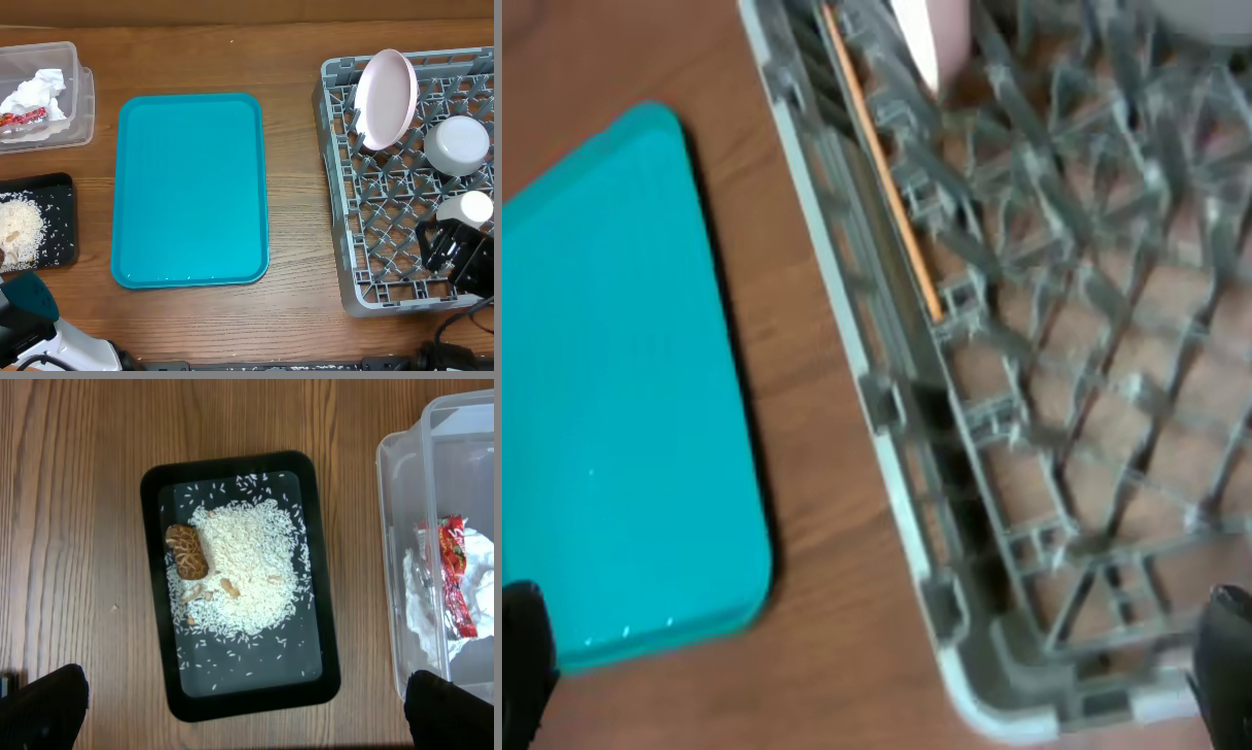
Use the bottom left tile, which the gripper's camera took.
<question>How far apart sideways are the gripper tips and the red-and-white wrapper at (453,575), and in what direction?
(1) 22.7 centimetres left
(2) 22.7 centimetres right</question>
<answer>2</answer>
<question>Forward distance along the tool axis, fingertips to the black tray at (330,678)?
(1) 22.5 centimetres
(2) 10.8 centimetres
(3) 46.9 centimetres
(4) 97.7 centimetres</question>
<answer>1</answer>
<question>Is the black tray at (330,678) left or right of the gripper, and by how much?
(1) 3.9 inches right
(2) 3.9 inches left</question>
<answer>1</answer>
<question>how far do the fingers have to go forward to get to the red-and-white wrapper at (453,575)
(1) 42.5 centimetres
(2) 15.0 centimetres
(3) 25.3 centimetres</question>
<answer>3</answer>
